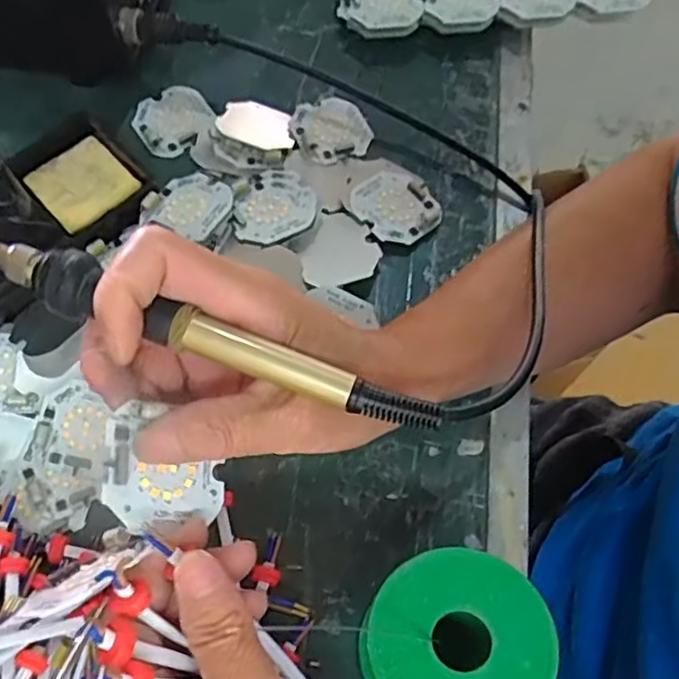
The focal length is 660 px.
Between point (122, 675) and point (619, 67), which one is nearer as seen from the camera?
point (122, 675)

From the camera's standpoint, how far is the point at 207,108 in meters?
0.432

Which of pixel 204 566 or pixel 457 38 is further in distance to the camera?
pixel 457 38

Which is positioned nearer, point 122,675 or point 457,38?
point 122,675

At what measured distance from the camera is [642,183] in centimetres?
34.5

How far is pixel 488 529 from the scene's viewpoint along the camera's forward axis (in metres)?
0.322

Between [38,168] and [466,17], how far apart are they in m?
0.277

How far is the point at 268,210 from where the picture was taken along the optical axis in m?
0.378

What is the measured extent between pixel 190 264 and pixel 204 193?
170 millimetres

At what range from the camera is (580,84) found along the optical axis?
138.4cm

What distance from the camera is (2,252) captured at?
0.229 metres

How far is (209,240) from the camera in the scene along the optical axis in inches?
14.30

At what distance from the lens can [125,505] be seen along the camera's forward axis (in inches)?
8.62

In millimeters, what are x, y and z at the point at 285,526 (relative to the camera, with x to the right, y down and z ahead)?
(-28, 94, 315)

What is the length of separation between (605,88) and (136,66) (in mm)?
1216

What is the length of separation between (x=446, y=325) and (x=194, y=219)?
0.514 feet

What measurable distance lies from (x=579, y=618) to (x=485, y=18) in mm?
369

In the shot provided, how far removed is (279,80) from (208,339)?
0.270m

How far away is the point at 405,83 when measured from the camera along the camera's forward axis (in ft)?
1.489

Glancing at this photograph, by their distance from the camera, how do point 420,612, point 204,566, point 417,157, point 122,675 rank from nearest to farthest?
point 122,675 < point 204,566 < point 420,612 < point 417,157

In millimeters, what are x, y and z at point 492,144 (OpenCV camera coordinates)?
(89, -112, 427)

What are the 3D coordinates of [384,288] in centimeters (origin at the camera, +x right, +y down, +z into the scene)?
(2.3, -2.4, 37.3)

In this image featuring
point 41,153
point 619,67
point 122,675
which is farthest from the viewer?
point 619,67
